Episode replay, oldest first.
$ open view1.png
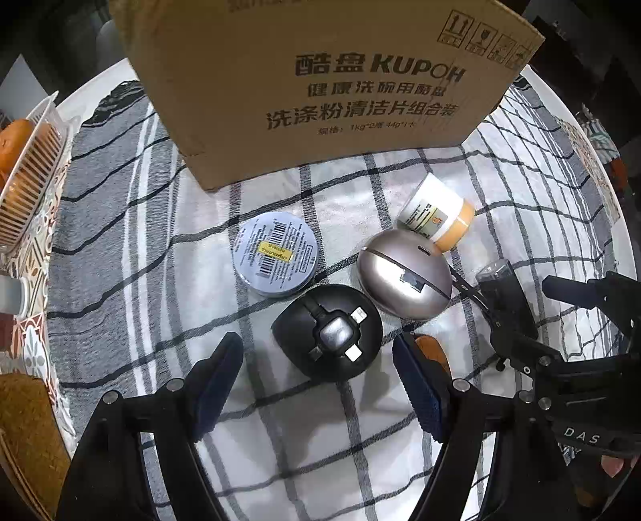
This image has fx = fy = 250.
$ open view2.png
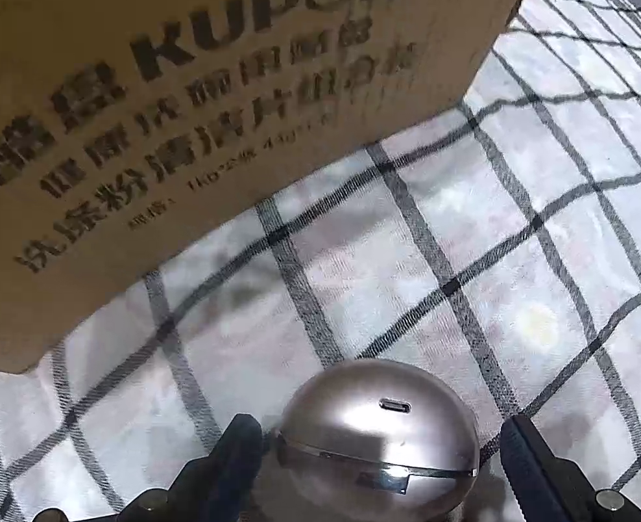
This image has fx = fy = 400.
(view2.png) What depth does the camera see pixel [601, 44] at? 0.213 meters.
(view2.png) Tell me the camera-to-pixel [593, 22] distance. 0.225 meters.
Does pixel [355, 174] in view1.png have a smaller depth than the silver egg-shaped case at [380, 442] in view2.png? No.
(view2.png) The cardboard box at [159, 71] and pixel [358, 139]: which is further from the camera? Pixel [358, 139].
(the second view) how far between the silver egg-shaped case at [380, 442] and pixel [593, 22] 0.343 meters.
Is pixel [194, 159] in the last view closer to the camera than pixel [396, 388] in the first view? Yes.
